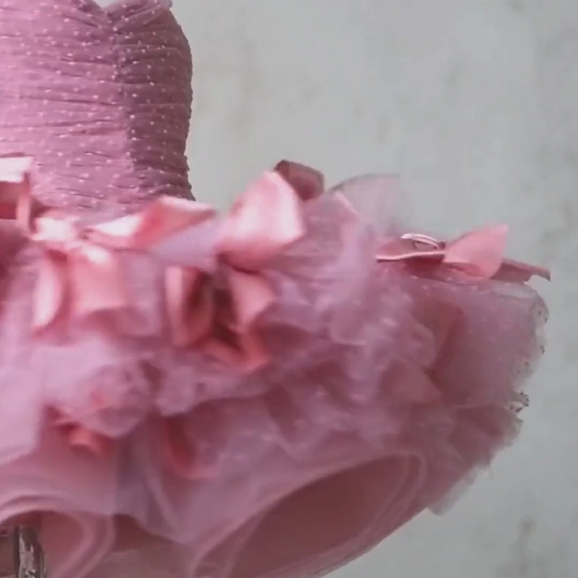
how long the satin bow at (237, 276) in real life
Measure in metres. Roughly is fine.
Roughly 0.14 metres.
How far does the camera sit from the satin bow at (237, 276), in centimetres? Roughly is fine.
Roughly 120 centimetres.
